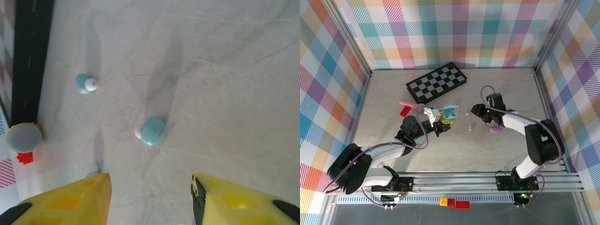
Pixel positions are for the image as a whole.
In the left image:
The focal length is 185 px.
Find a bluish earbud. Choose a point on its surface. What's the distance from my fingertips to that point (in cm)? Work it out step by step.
Where the fingertips would meet: at (150, 182), depth ~ 9.3 cm
Bluish earbud: at (151, 130), depth ~ 12.9 cm
Ahead = object depth - fingertip depth = 12.9 - 9.3 = 3.6 cm
Right of the fingertips ~ 0.1 cm
Down from the fingertips ~ -2.3 cm
Total distance = sqrt(ahead**2 + right**2 + down**2) = sqrt(3.6**2 + 0.1**2 + (-2.3)**2) = 4.3 cm
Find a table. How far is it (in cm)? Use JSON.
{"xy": [243, 70], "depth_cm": 9.5}
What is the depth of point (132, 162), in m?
0.17
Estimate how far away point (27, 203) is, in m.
0.06
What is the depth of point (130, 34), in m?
0.15
